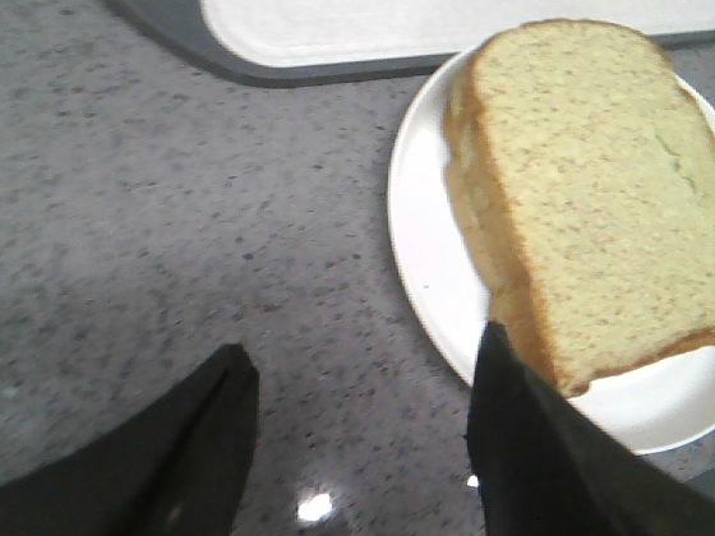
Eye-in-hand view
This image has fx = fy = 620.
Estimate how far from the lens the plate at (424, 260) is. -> 9.7 inches
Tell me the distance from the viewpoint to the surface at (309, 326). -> 9.2 inches
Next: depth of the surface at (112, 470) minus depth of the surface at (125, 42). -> -6.7 inches
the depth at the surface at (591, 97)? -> 9.9 inches
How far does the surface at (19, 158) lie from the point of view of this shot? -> 8.8 inches
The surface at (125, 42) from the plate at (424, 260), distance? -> 5.7 inches
